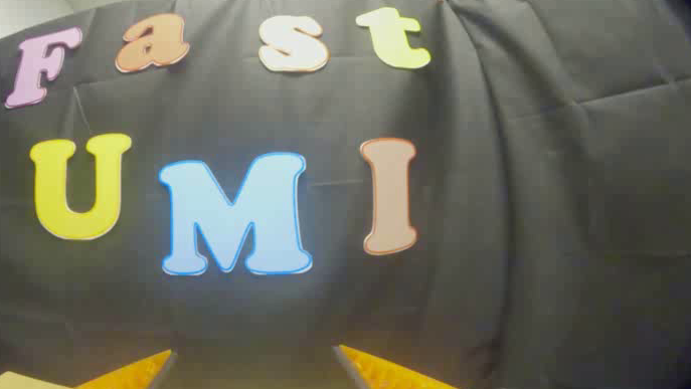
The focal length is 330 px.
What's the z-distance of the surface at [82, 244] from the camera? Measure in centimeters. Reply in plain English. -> Measured from the camera, the surface at [82, 244] is 62.4 cm away.
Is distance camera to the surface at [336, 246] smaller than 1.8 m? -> Yes
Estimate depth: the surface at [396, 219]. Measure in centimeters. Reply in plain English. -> The distance from the camera to the surface at [396, 219] is 76.2 cm.
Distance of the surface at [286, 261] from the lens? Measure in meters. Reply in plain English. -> The surface at [286, 261] has a depth from the camera of 0.701 m.
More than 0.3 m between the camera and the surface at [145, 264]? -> Yes
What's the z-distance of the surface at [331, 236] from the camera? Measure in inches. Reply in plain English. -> From where the picture was taken, the surface at [331, 236] is about 28.6 in away.
